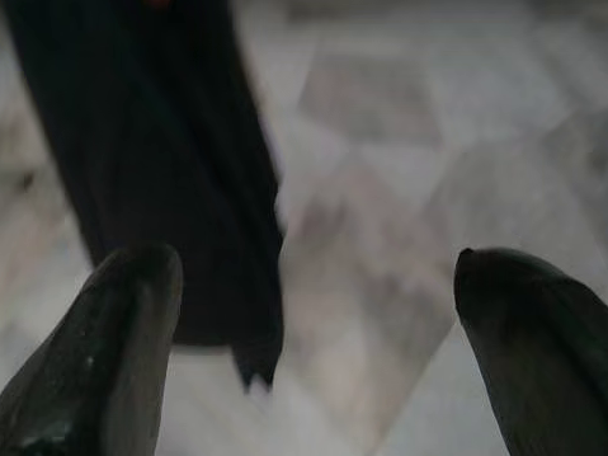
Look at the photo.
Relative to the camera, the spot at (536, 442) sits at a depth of 76 millimetres.
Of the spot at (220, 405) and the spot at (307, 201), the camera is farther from the spot at (307, 201).
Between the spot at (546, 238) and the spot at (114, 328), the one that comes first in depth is the spot at (114, 328).
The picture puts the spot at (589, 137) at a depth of 1013 millimetres.
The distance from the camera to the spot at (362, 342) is 806 millimetres.
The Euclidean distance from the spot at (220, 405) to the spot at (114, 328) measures 727 millimetres.
